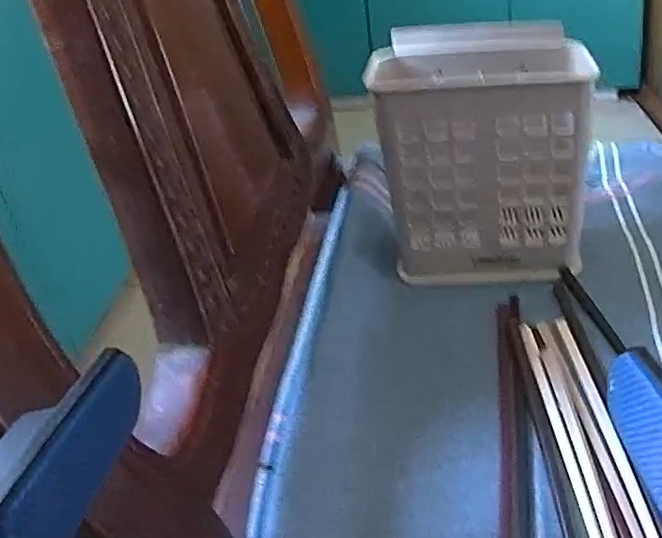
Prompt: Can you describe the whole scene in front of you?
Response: A light-coloured plastic basket with rows of slots stands on a blue-grey cloth with pale stripes near its edges. A bundle of dark and light sticks, possibly chopsticks, lies on the cloth at the lower right, and a dark carved wooden chair is on the left. Teal panels and a pale floor are visible in the background.

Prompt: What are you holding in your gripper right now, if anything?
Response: Nothing that I can see.

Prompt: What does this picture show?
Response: It shows my blue gripper fingers over a cloth-covered surface with a slotted plastic basket and a bundle of thin sticks, beside a dark wooden chair.

Prompt: What's the depth of the blue cloth at column 396, row 434 in this frame (cm)? No need to be exact.
Response: Approximately 31 centimetres.

